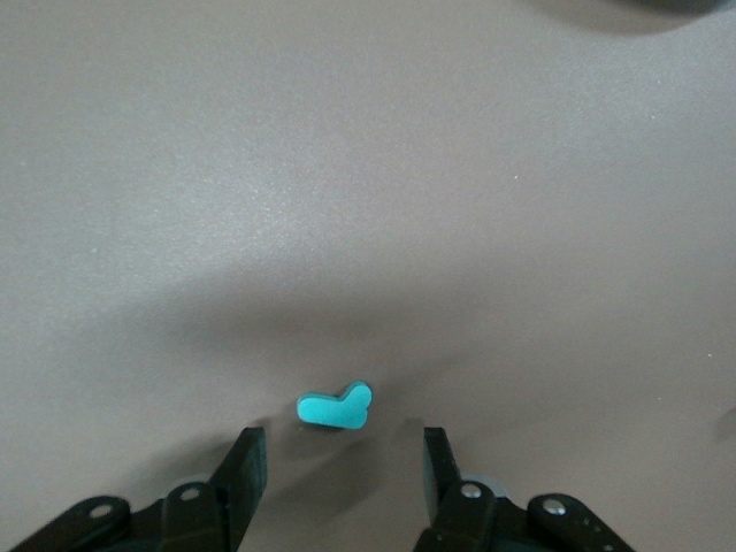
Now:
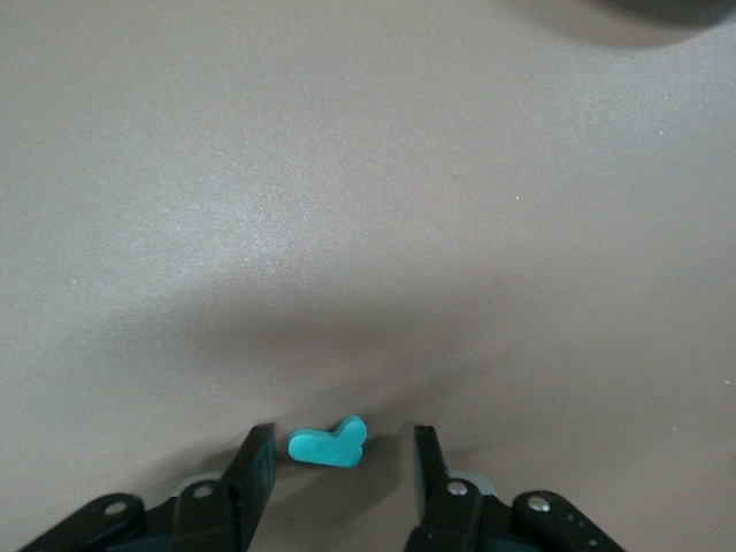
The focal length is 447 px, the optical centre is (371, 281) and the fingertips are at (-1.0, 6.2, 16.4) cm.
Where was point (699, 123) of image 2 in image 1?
[690, 108]
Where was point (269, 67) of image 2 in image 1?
[280, 47]
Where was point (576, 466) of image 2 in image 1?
[573, 440]
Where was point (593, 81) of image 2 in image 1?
[590, 65]
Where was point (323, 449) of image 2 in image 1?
[330, 411]
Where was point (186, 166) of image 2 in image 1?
[199, 142]
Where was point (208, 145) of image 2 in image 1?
[222, 121]
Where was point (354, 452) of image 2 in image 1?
[360, 415]
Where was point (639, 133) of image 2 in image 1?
[633, 117]
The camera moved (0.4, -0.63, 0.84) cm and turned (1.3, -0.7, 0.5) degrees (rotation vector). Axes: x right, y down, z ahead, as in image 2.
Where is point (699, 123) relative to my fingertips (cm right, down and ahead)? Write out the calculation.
Same point in image 1: (690, 108)
Lens distortion: small
With the camera's turn undone = (690, 108) rotated by (-1.3, 0.7, -0.5) degrees = (694, 115)
Shift in y = 115 - 123 = -8 px, too small to triangulate
Estimated depth ≈ 18.8 cm
Right of the camera ≈ 14.0 cm
Down from the camera ≈ -6.7 cm
From the fingertips = (right, down, depth) - fingertips = (14.0, -6.7, 18.8) - (-1.0, 6.2, 16.4) = (15.0, -12.9, 2.4) cm
Is that point where the fingertips would close? no
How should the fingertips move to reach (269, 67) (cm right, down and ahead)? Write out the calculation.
Same point in image 1: (280, 47)
Lens distortion: small
With the camera's turn undone = (280, 47) rotated by (-1.3, 0.7, -0.5) degrees = (285, 61)
Shift in x = 285 - 269 = 16 px
Pixels from centre = 285 - 371 = -86 px
Depth = (focal length · move right - pixels from centre · move ahead) / shift = (447 · 0.4 - (-86) · 0.84) / 16 = (178.8 - (-72.24)) / 16 = 251.04 / 16 = 15.7 cm
Right of the camera = (x - centre x) · depth / focal length = (269 - 371) · 15.7 / 447 = -3.6 cm
Down from the camera = (y - centre y) · depth / focal length = (67 - 281) · 15.7 / 447 = -7.5 cm
From the fingertips = (right, down, depth) - fingertips = (-3.6, -7.5, 15.7) - (-1.0, 6.2, 16.4) = (-2.6, -13.7, -0.7) cm
Is that point where the fingertips would close? no
